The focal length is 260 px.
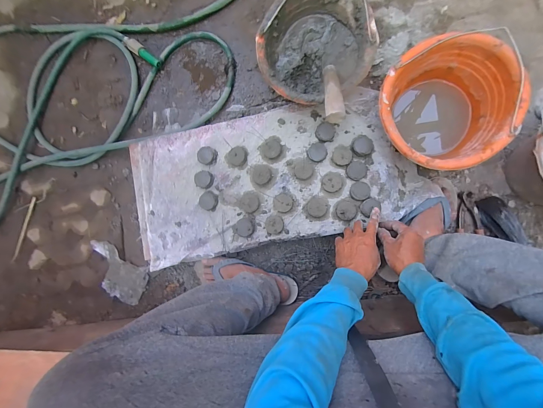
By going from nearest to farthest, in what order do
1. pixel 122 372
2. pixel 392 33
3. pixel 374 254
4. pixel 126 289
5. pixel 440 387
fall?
pixel 122 372 < pixel 440 387 < pixel 374 254 < pixel 392 33 < pixel 126 289

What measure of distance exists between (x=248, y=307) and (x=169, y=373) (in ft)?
0.71

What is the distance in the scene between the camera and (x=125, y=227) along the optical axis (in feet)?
2.43

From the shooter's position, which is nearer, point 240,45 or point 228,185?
point 228,185

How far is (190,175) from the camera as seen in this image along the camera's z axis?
0.64m

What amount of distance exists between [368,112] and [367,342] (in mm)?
475

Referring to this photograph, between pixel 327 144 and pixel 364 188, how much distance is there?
0.13 m

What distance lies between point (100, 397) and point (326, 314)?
28.6 centimetres

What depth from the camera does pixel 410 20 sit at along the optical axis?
0.65 metres

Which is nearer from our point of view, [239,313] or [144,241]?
[239,313]

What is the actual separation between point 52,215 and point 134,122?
1.200ft

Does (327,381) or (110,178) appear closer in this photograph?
(327,381)

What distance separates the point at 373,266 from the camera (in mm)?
472

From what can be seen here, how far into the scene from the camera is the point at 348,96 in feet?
1.92

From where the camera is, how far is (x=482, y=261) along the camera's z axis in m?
0.46

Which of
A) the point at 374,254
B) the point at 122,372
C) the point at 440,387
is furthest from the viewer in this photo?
the point at 374,254

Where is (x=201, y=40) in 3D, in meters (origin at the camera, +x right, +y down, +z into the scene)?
(-0.197, -0.458, 0.714)

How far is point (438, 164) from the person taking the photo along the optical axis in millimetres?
491

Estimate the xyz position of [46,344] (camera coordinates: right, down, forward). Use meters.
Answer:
(-0.585, 0.366, 0.665)

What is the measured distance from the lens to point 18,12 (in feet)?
2.51

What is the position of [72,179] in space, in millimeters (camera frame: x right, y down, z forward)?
(-577, -70, 740)

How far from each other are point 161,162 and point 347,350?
0.58m

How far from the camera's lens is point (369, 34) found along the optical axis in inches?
20.15
